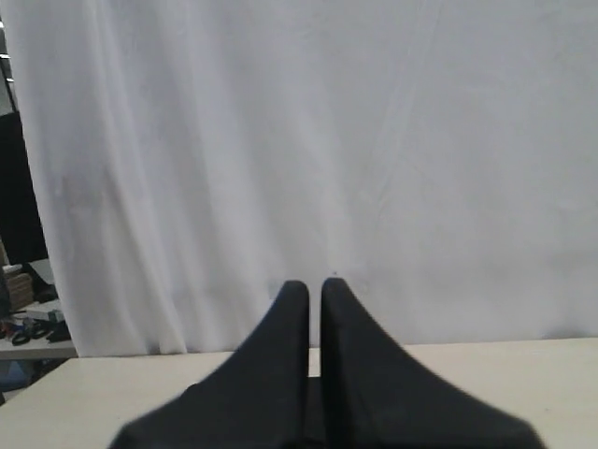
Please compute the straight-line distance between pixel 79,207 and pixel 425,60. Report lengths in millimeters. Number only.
604
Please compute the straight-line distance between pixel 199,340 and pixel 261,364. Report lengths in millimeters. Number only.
787
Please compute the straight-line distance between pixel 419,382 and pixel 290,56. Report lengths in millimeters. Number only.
626
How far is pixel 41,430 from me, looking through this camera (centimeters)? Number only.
67.8
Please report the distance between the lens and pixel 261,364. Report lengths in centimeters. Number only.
7.6
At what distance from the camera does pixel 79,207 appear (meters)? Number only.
0.794
